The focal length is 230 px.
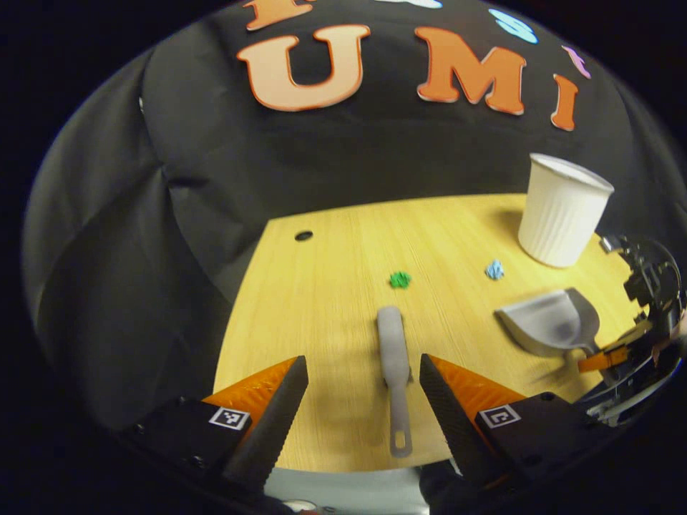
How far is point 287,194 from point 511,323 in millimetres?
632

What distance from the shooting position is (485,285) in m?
0.34

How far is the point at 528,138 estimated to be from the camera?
0.48 metres

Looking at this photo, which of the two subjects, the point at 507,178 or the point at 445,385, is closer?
the point at 445,385

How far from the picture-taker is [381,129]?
512mm

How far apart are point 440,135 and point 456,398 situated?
0.68 m

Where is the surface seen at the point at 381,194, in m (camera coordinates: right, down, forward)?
(0.111, -0.213, 0.646)

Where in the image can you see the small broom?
(395,357)

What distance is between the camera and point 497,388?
0.08 m

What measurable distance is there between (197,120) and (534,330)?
35.20 inches

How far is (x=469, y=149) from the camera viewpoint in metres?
0.55

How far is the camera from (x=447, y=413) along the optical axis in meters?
0.08

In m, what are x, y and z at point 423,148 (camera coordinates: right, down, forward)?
(0.219, -0.353, 0.551)

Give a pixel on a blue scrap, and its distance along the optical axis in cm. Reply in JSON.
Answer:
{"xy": [494, 270], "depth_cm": 35.2}

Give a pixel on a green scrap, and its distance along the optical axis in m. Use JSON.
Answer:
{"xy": [399, 280], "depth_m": 0.385}

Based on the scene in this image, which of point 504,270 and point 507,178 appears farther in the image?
point 507,178

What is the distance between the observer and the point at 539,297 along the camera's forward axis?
0.911 ft

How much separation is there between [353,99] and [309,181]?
0.946ft

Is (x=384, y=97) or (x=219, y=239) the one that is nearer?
(x=384, y=97)

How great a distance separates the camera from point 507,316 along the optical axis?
0.876ft
